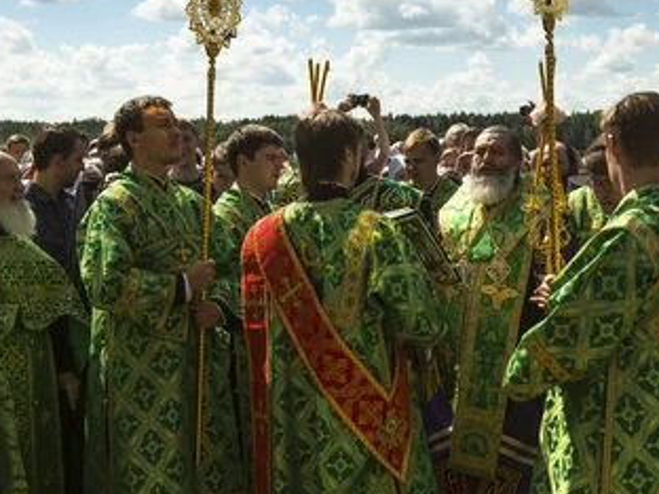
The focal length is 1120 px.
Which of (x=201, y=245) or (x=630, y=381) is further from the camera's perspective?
(x=201, y=245)

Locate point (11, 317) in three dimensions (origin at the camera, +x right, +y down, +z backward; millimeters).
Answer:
(-1379, 311, -4962)

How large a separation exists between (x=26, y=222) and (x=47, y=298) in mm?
370

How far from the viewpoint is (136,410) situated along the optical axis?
4.78 metres

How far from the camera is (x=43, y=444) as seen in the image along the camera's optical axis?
527 centimetres

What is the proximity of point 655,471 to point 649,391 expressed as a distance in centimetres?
25

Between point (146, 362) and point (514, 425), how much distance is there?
1906 mm

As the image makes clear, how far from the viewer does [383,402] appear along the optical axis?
13.6 ft

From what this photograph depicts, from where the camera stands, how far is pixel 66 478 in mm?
5741

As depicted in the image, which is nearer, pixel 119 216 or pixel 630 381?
pixel 630 381

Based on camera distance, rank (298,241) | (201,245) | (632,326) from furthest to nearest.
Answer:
(201,245)
(298,241)
(632,326)

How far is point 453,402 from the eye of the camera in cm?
596

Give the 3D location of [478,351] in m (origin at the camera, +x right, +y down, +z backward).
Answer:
(0.75, 0.53, -5.57)

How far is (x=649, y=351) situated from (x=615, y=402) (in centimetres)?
19

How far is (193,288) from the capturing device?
15.4ft

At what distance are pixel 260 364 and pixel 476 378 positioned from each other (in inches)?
63.4

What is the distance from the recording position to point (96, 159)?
891 cm

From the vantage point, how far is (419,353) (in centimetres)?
452

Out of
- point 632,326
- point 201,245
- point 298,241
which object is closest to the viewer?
point 632,326

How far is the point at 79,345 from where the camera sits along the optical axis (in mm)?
5352

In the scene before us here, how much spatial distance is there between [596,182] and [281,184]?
1.75 meters

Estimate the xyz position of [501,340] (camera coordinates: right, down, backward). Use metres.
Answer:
(0.86, 0.47, -5.50)

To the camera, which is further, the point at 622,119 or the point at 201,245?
the point at 201,245
